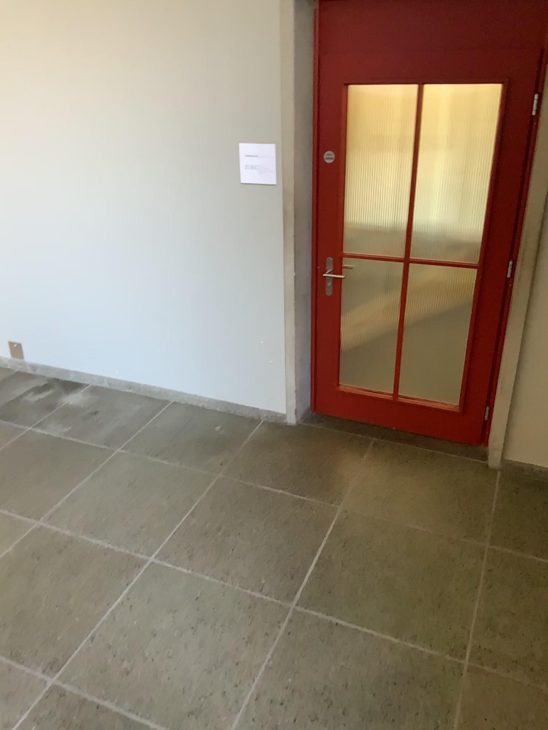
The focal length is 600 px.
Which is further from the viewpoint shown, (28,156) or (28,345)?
(28,345)

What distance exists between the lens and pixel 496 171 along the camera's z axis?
2.93 m

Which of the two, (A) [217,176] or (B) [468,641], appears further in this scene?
(A) [217,176]

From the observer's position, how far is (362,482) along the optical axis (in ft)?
11.0

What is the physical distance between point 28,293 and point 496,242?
3216 millimetres

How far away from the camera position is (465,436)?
11.8ft

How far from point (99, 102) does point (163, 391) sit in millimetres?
1874

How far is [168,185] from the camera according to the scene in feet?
11.6

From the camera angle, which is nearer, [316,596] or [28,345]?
[316,596]

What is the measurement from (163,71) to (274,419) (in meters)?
2.13

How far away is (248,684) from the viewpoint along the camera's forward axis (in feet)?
7.50

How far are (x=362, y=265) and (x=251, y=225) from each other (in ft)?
2.22

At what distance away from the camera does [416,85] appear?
9.61 ft

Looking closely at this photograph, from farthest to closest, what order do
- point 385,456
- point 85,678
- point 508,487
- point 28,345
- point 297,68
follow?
point 28,345 > point 385,456 > point 508,487 > point 297,68 > point 85,678

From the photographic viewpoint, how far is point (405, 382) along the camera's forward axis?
12.1 ft

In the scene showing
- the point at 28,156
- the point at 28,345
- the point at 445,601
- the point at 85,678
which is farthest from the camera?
the point at 28,345

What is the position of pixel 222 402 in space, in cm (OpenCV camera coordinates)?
(-34, 30, 406)

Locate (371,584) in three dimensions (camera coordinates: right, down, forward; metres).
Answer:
(0.44, 1.01, 2.69)

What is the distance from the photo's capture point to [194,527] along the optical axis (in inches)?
120

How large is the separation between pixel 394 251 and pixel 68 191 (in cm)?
210

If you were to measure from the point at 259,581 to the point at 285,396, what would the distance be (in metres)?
1.35

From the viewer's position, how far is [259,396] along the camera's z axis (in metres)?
3.92

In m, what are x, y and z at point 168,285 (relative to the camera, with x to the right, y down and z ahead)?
(-0.67, -0.46, 3.86)
